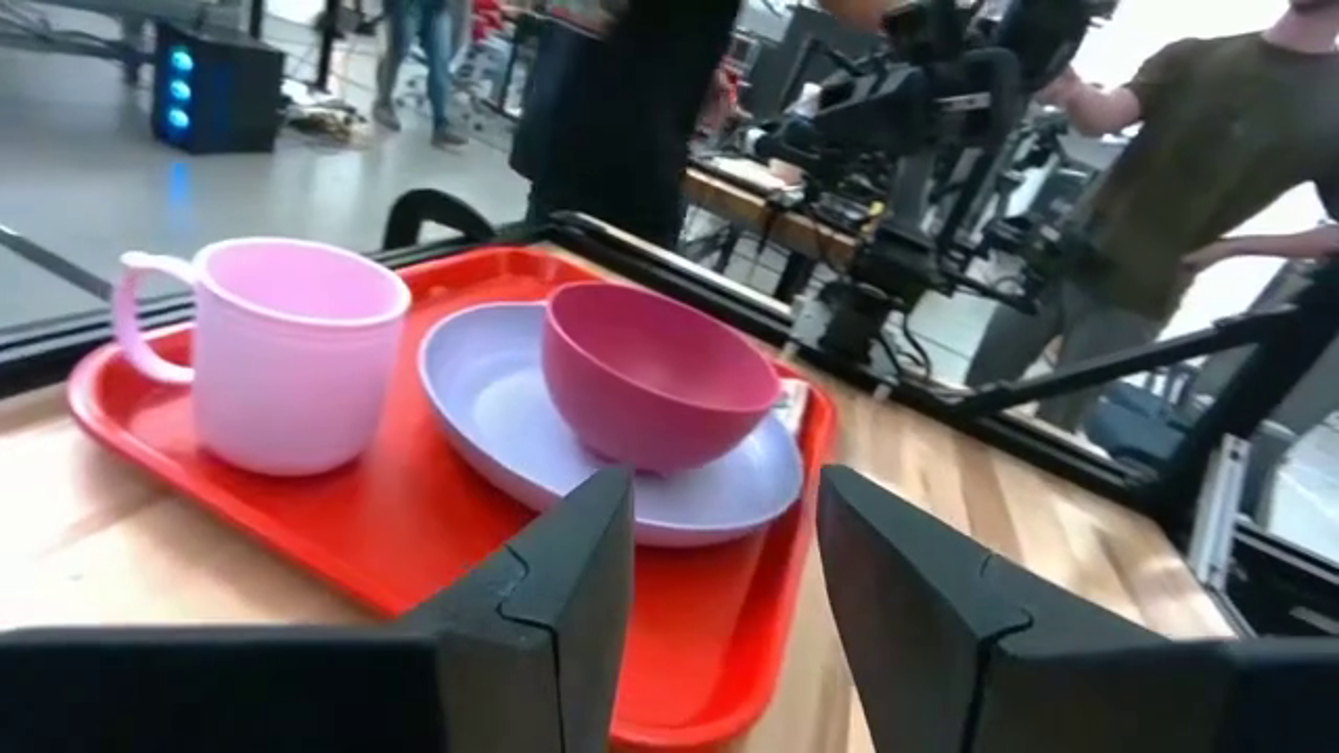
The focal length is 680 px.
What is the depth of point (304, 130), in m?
3.836
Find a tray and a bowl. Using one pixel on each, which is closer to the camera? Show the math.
Tray: pixel (388, 523), depth ≈ 31.6 cm
Bowl: pixel (666, 369), depth ≈ 47.0 cm
Compare the depths: 31.6 < 47.0
Closer: tray
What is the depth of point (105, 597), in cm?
24.2
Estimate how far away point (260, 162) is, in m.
3.276
